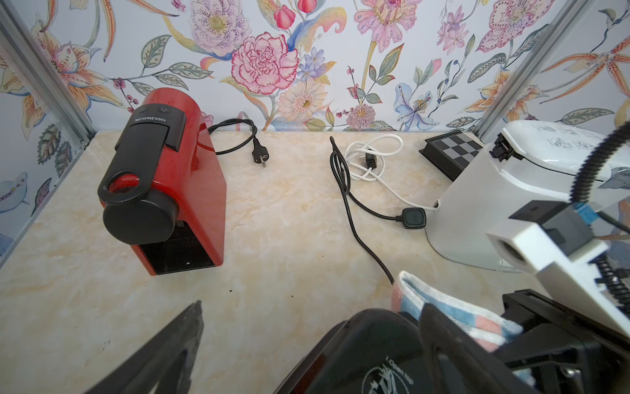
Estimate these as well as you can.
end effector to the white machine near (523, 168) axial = 8.3 inches.
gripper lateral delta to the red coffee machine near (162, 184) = 6.0 inches left.
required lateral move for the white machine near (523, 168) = Right.
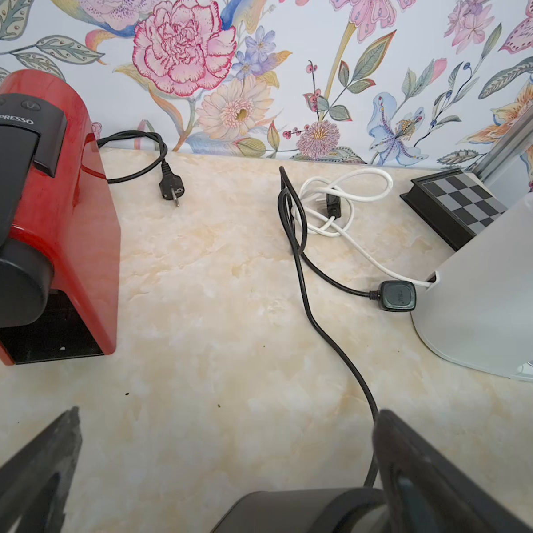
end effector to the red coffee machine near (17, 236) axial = 4.0 inches.
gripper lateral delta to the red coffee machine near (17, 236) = 4.9 inches left.
